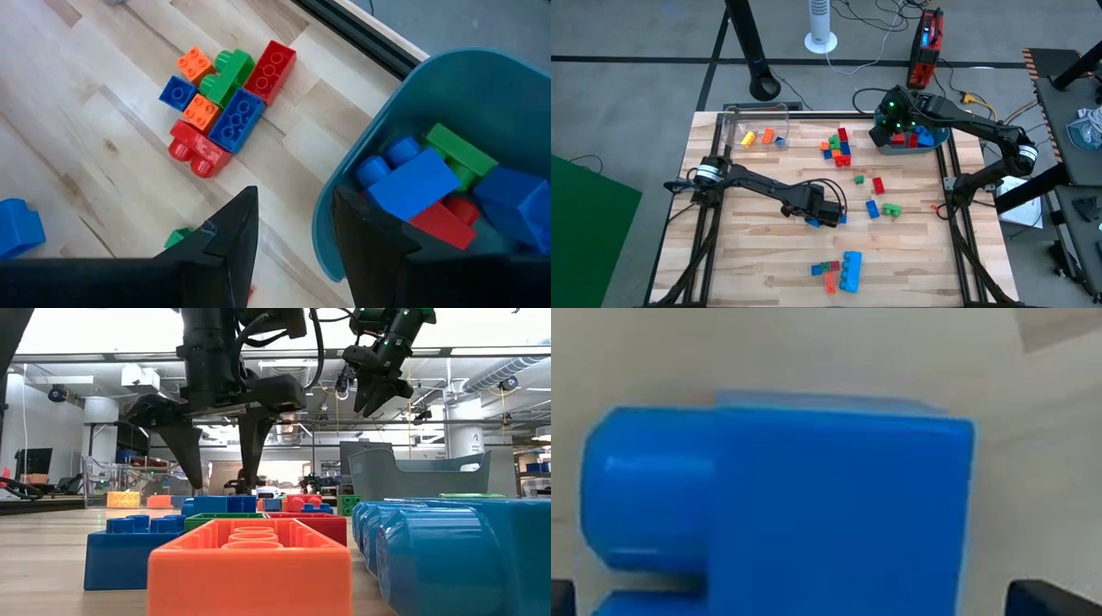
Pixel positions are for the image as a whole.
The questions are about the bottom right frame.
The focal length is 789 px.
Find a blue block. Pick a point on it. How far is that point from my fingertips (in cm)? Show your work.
Where the fingertips would meet: pixel (796, 610), depth ≈ 11.0 cm
Blue block: pixel (836, 600), depth ≈ 11.8 cm
Forward = object depth - fingertip depth = 11.8 - 11.0 = 0.8 cm
Right of the fingertips ≈ 0.7 cm
Down from the fingertips ≈ 0.0 cm
Straight-line distance = √(forward² + right² + down²) = √(0.8² + 0.7² + 0.0²) = 1.1 cm
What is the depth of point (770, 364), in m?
0.142
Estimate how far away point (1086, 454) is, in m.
0.148
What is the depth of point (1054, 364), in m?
0.144
